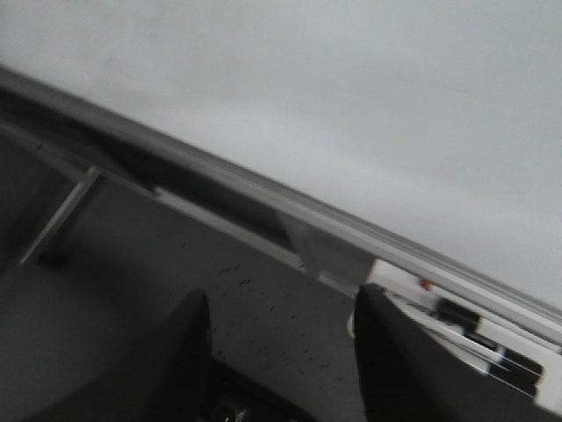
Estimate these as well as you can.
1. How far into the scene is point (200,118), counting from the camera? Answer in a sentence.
Its depth is about 27.8 cm.
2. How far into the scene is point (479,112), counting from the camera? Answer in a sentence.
Its depth is about 19.3 cm.
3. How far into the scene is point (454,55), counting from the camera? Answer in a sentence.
Its depth is about 18.7 cm.
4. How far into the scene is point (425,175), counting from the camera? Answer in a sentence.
Its depth is about 22.1 cm.
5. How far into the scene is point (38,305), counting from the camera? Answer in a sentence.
Its depth is about 120.4 cm.
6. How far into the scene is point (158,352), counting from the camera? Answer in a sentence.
Its depth is about 8.1 cm.
